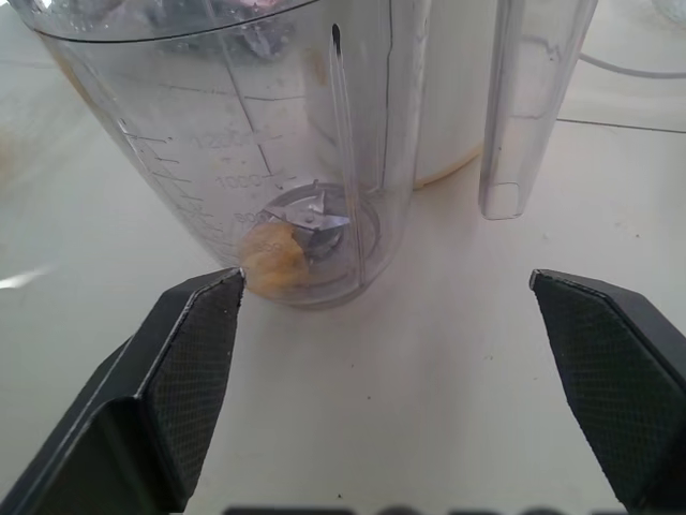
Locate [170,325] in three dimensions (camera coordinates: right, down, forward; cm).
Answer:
(-2.7, 1.1, 6.8)

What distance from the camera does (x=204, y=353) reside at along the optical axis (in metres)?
0.075

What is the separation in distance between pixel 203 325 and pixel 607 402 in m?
0.072

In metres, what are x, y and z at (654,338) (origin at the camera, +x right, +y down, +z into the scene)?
(0.048, 0.013, 0.065)

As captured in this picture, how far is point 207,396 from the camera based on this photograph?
76mm

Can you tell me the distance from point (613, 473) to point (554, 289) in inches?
1.44

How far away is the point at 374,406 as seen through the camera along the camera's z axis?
0.593 feet

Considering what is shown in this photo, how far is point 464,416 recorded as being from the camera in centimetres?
16.9

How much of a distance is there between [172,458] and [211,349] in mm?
21

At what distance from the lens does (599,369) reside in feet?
0.246

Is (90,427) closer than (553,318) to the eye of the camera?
Yes

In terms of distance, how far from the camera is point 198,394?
0.072 m

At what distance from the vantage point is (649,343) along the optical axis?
2.54 inches

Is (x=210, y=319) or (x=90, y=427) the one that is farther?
(x=210, y=319)

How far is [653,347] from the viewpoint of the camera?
64 mm

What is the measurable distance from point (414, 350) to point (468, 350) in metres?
0.024

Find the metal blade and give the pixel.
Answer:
(312, 215)
